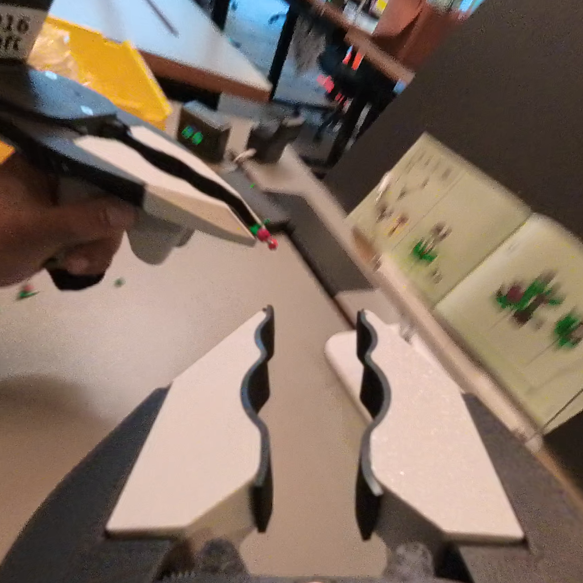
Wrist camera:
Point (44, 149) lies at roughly 8.1 inches from the camera.
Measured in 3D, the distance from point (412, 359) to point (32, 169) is 9.7 inches.
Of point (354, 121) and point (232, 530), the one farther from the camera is point (354, 121).
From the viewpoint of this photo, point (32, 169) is 9.6 inches away.
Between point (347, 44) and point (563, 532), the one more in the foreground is point (563, 532).
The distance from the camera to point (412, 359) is 3.9 inches.
